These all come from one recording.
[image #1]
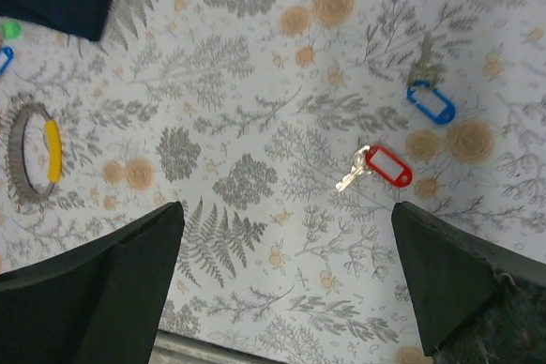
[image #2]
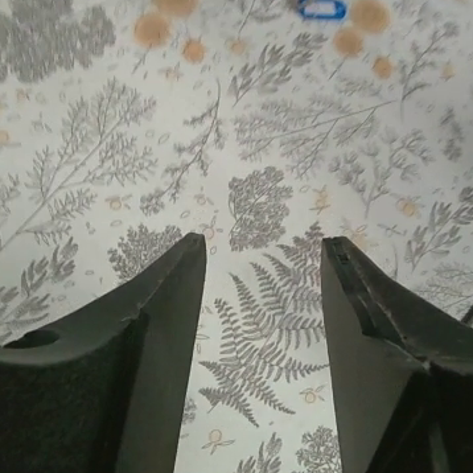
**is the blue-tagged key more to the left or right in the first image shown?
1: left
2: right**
2

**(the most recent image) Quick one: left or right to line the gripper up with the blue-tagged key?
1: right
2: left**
1

